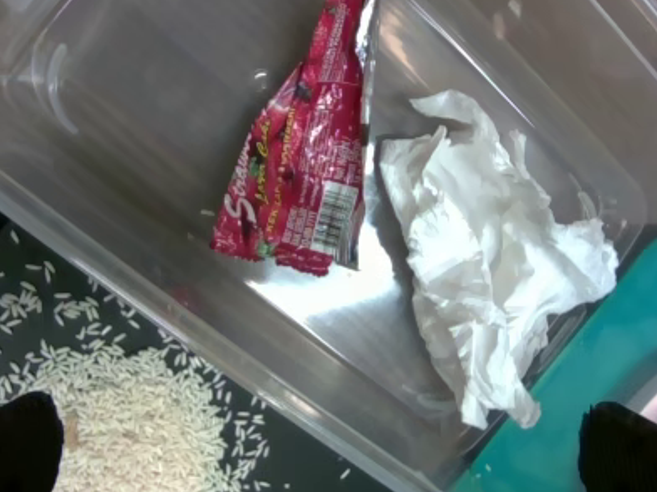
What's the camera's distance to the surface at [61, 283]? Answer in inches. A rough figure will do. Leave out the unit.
10
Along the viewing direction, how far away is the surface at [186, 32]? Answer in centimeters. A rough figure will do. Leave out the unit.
25
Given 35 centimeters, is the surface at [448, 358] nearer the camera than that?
Yes.
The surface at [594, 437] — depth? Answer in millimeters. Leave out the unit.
93
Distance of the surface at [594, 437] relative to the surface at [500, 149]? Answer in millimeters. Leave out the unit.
180
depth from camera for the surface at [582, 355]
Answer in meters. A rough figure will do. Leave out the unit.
0.32
